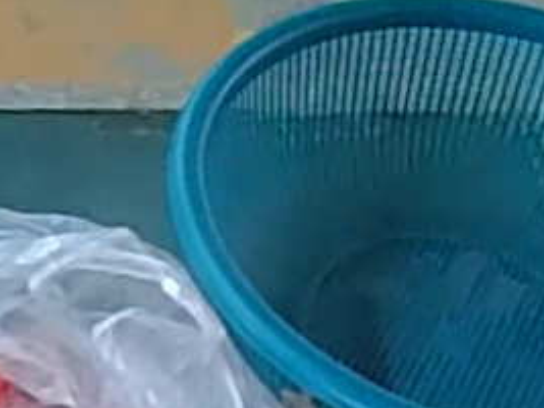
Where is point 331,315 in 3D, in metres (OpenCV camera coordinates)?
(0.028, 0.054, 0.656)

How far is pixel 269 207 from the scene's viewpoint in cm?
66.1

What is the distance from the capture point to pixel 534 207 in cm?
71.7

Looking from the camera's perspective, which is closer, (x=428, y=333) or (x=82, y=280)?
(x=82, y=280)

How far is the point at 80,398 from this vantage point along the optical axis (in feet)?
1.837

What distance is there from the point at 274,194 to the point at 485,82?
0.127 metres

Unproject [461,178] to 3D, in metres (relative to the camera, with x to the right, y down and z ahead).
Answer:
(0.098, -0.013, 0.709)

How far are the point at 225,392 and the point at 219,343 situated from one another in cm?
2.1

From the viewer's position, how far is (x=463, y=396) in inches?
25.29

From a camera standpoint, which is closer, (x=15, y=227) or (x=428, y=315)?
(x=15, y=227)

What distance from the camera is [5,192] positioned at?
0.699 metres

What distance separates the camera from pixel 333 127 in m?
0.686

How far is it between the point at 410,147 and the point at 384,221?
40 millimetres

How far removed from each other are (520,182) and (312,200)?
0.370 ft

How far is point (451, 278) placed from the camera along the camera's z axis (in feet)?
2.286

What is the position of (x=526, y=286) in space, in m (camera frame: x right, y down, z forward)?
(0.130, 0.042, 0.700)

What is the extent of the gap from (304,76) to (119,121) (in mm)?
125

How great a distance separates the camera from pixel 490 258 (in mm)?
711

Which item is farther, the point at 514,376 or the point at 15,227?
the point at 514,376

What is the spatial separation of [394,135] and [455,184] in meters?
0.043

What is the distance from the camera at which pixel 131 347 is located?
52.2 centimetres
